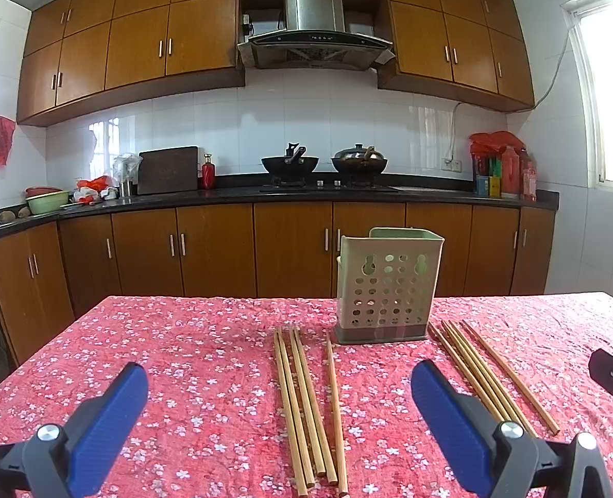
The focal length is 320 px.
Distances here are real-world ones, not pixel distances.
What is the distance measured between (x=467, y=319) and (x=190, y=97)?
2.07m

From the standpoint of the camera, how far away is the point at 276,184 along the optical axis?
180.2cm

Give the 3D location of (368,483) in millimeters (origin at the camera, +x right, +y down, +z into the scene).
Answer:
(51, 175, 188)

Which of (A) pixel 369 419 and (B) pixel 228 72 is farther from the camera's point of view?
(B) pixel 228 72

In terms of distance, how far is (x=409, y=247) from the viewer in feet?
1.24

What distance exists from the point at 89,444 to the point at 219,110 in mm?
2145

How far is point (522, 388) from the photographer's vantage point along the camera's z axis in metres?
0.28

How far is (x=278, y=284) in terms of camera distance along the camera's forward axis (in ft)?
5.20

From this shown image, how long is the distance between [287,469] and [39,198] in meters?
2.27

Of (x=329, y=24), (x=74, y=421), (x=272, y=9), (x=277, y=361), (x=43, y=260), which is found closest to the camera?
(x=74, y=421)

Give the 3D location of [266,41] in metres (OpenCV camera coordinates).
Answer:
(-0.191, -1.125, 1.432)

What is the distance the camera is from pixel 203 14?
1.41 metres

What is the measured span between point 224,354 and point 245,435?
0.15 metres

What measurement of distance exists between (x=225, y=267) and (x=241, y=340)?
1.17 m

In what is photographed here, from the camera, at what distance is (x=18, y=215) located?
1455mm

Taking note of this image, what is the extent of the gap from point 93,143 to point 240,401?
2.35 m

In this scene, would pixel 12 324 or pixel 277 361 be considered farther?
pixel 12 324

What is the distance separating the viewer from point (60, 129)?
178.2 centimetres

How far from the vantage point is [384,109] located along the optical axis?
198.6 centimetres

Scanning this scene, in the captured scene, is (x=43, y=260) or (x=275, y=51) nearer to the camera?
(x=43, y=260)

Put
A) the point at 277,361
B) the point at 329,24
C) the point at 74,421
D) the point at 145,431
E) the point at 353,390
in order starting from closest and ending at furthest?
the point at 74,421 → the point at 145,431 → the point at 353,390 → the point at 277,361 → the point at 329,24

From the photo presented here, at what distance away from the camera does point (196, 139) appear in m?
1.92

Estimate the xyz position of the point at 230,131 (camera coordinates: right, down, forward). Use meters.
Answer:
(-0.484, -0.776, 1.932)
